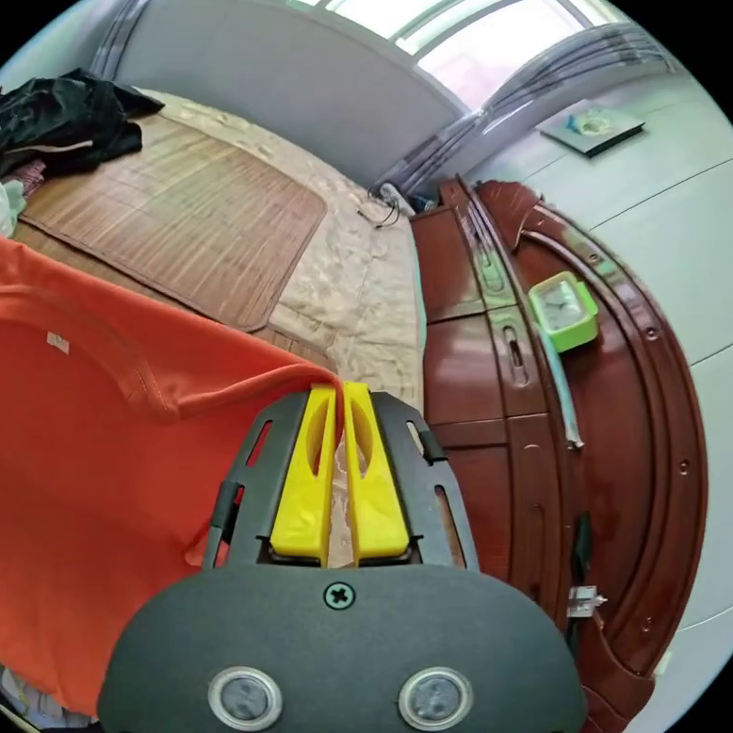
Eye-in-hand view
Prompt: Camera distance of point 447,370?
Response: 63.4 centimetres

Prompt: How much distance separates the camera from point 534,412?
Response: 49.2 centimetres

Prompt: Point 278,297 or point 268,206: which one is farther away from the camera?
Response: point 268,206

